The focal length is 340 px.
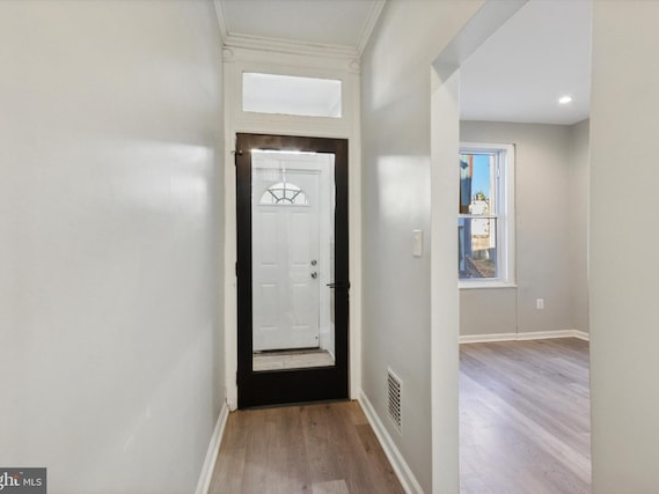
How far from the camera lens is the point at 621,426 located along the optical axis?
695mm

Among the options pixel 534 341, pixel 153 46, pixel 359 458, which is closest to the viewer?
pixel 153 46

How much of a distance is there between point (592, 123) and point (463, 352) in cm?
368

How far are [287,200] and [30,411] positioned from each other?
7.55 feet

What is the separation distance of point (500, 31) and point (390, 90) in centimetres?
124

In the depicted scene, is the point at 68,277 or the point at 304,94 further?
the point at 304,94

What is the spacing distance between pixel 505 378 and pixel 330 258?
2.07 m

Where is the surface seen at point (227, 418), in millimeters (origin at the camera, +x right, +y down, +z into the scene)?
(-746, 1258, 2506)

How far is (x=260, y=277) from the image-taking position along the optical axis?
2.73 metres

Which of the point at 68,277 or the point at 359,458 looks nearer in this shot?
the point at 68,277

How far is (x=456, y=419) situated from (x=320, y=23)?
103 inches

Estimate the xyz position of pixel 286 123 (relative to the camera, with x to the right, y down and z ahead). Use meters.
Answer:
(-0.34, -0.98, 2.69)

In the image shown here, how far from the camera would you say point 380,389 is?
2262 millimetres

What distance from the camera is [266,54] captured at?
2.68 meters

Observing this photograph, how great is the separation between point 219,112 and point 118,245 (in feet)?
6.00

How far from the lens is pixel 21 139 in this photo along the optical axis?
0.54 m

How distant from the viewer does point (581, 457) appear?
6.56ft

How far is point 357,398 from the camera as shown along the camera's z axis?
276 centimetres

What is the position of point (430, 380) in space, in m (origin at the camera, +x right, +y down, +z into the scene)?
(0.45, 0.59, 1.50)

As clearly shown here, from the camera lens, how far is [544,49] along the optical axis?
8.95ft

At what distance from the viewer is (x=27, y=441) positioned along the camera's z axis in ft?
1.79

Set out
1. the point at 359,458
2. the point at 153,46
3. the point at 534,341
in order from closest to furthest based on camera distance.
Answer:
the point at 153,46 → the point at 359,458 → the point at 534,341

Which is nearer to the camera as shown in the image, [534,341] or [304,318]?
[304,318]
